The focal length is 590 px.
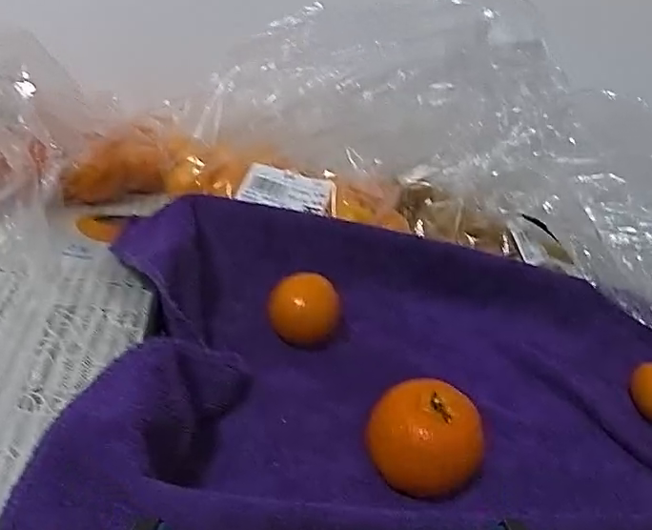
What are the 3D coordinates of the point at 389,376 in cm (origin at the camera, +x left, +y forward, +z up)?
(-2.9, 26.2, -5.0)

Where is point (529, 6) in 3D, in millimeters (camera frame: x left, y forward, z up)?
(-173, 460, 234)

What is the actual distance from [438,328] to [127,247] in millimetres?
170

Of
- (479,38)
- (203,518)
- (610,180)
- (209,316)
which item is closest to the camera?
(203,518)

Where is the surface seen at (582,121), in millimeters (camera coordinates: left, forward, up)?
(-185, 395, 112)

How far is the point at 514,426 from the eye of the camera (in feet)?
0.829

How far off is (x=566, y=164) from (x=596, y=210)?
4.0 centimetres

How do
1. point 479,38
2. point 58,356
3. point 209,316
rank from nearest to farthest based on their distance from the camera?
point 58,356
point 209,316
point 479,38

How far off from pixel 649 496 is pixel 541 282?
156mm

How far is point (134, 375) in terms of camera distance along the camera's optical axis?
16.8 cm

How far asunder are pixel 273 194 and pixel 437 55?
0.573ft

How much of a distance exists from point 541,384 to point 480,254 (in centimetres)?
9.0

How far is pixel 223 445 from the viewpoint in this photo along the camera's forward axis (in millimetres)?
197

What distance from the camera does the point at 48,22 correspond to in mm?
405

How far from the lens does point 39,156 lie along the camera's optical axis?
0.966 feet

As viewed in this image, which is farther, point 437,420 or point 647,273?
point 647,273

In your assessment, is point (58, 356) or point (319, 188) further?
point (319, 188)

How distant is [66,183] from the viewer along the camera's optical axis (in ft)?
1.055

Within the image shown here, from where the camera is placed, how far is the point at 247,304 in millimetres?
282

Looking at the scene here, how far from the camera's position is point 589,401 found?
0.285 m

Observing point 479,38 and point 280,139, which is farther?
point 280,139

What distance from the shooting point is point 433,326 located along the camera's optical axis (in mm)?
317

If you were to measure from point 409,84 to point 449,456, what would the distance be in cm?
31.8
